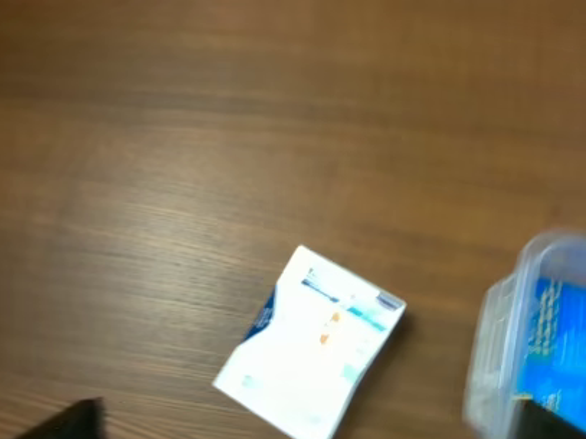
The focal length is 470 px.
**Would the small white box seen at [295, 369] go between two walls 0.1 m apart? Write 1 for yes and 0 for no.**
1

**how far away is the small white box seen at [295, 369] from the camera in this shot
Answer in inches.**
11.6 in

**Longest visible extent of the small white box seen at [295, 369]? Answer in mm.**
108 mm

